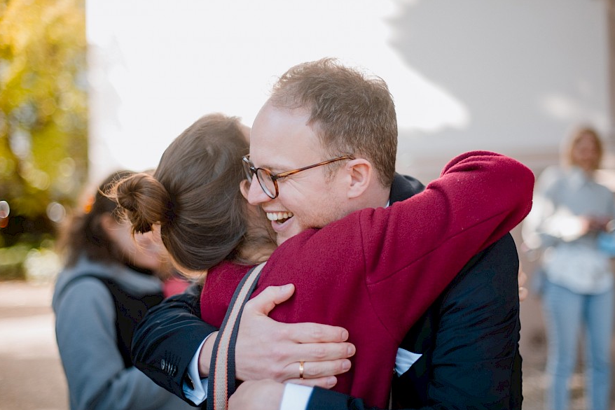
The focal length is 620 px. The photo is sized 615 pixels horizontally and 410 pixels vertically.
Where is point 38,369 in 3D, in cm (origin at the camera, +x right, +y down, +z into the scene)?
(-344, 211, 804)

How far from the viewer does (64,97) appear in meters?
18.3

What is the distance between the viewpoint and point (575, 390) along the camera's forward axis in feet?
19.9

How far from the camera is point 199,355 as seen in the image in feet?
5.28

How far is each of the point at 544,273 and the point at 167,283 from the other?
2.93 metres

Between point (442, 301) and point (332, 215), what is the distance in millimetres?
371

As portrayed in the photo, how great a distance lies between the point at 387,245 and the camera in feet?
4.29

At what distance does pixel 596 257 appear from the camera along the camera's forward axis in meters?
4.63

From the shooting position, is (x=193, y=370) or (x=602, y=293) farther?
(x=602, y=293)

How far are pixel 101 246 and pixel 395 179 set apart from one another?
1.57 m

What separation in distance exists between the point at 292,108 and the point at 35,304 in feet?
45.7

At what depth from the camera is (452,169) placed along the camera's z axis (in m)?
1.53

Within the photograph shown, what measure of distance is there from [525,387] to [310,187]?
517cm

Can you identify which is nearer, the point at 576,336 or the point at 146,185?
the point at 146,185

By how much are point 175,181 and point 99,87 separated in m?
6.50

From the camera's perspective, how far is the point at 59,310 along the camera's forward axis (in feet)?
8.33

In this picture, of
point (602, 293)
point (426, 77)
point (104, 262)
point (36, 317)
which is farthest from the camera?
point (36, 317)

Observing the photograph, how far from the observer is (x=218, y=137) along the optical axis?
6.03ft

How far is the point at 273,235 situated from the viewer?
1782 mm

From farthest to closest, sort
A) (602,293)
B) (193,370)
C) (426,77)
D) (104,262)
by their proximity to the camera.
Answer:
(426,77) → (602,293) → (104,262) → (193,370)

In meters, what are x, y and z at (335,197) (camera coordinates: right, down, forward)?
(0.07, -0.02, 1.60)

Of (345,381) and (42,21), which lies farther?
(42,21)

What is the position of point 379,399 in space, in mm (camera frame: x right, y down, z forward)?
(161, 434, 1389)
